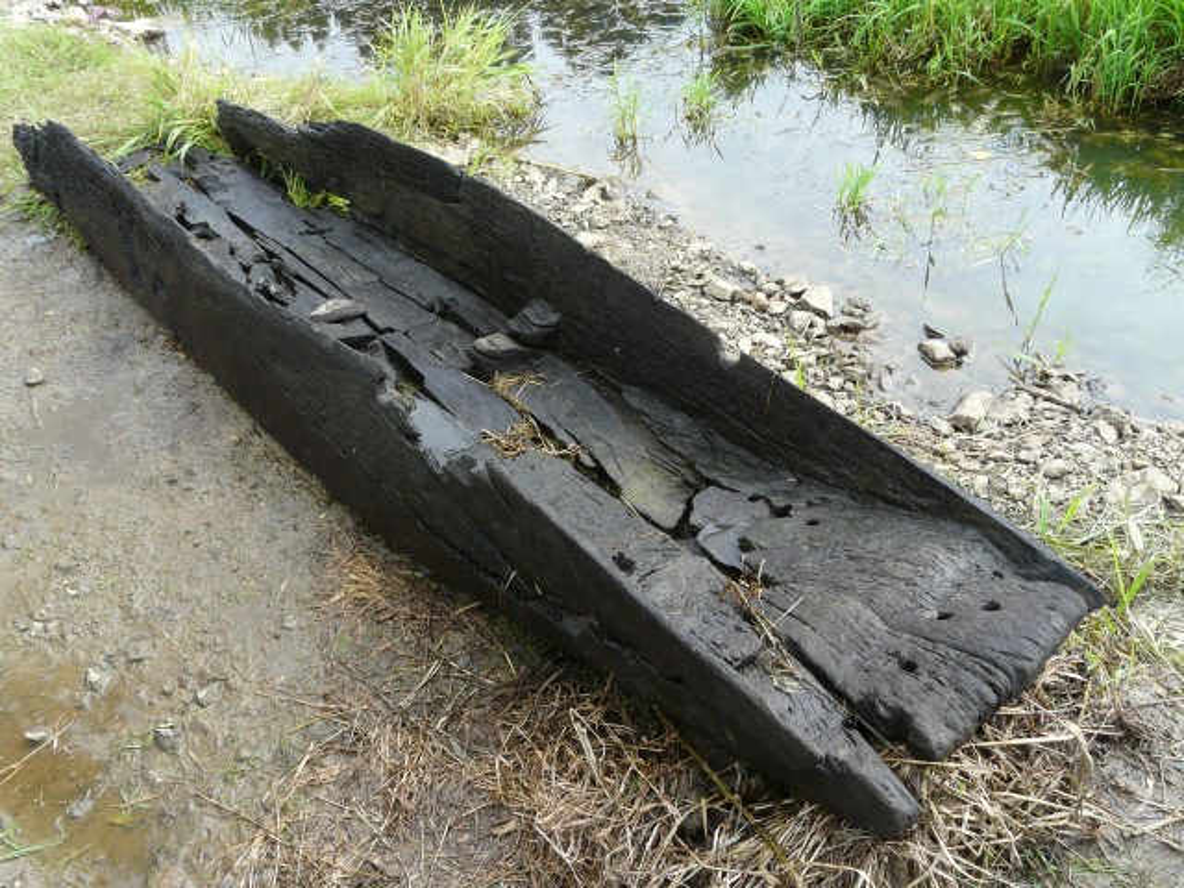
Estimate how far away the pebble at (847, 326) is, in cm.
407.4
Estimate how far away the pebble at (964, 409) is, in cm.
351.0
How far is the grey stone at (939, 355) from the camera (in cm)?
391.6
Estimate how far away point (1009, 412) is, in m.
3.527
